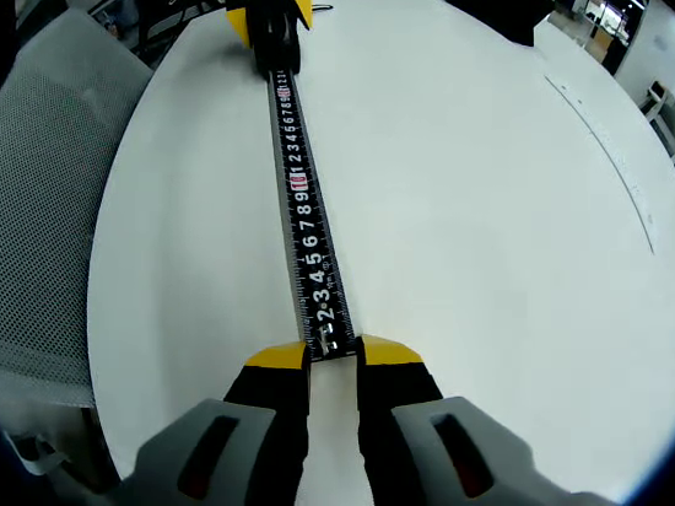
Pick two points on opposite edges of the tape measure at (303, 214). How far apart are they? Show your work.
Actual span ≈ 2.4 cm
Edges: (283, 219), (324, 210)
Span in pixels = sqrt((324 - 283)^2 + (219 - 210)^2) = 42 px
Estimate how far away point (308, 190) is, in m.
0.157
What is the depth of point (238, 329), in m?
0.132
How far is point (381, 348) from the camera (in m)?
0.094
